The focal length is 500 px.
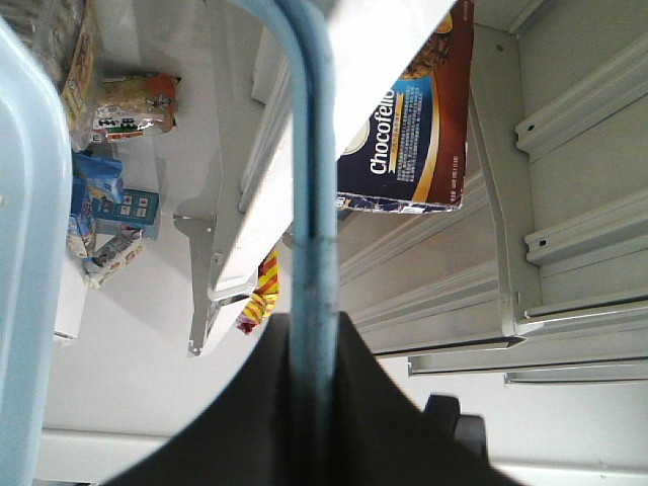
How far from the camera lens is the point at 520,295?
1.623 feet

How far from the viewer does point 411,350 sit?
0.74 metres

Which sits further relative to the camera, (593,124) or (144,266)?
(144,266)

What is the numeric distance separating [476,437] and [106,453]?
1.24 meters

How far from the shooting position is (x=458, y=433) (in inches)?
13.29

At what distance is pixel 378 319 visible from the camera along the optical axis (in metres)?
0.90

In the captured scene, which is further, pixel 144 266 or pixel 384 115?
pixel 144 266

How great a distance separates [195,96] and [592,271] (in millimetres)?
613

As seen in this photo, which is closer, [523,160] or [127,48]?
[523,160]

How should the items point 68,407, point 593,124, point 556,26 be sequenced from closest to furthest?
point 593,124 < point 556,26 < point 68,407

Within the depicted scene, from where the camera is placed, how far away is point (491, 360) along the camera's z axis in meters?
1.03

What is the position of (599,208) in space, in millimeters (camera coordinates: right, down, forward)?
(241, -13, 421)

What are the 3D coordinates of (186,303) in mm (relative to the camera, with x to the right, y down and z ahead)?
(-368, 231, 1450)

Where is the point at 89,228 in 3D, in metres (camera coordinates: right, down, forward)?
(-0.427, 0.008, 0.955)

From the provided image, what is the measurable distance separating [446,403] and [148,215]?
0.96 metres

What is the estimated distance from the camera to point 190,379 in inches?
54.73

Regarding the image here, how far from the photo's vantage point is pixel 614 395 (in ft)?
5.44

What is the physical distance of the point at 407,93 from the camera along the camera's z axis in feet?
1.15

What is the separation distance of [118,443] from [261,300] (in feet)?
2.90

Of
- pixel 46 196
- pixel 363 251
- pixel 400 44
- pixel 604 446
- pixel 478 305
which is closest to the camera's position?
pixel 400 44

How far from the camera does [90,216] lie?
0.95m

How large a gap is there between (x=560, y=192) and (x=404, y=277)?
1.157 ft

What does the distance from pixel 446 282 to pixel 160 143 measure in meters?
0.60
